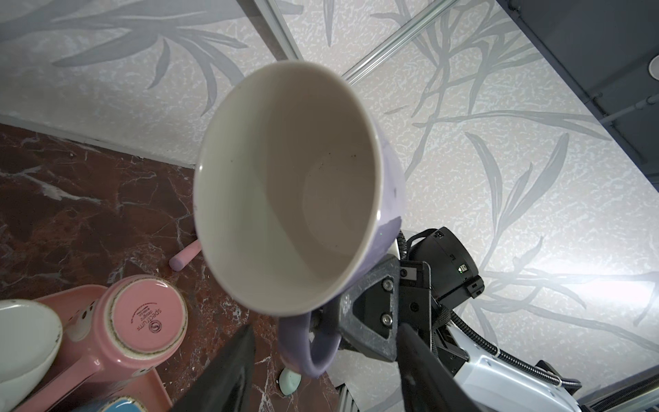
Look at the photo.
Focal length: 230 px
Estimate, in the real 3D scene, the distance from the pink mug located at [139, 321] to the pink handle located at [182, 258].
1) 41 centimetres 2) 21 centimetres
2)

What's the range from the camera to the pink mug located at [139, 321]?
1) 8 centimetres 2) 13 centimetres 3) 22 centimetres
3)

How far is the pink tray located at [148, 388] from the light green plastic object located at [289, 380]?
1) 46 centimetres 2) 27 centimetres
2)

